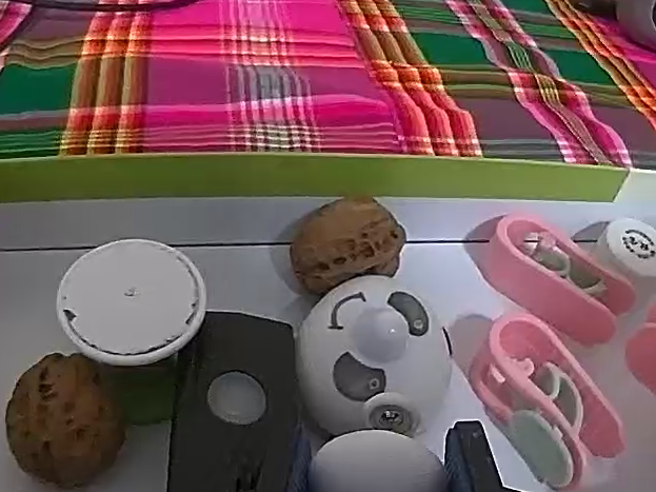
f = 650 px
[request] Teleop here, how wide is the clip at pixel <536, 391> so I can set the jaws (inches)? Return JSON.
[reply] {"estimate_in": 1}
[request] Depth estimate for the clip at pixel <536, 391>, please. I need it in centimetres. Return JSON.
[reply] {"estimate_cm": 16}
